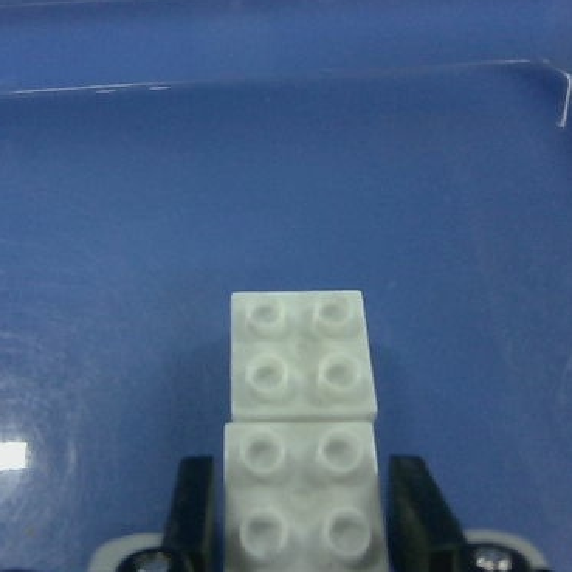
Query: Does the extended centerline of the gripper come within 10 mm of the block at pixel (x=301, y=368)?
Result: No
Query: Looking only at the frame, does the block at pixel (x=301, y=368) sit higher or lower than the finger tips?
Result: The block at pixel (x=301, y=368) is higher in the frame.
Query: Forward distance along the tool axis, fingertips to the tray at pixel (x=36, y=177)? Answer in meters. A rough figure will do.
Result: 0.07 m ahead.
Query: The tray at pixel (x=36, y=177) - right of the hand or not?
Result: No
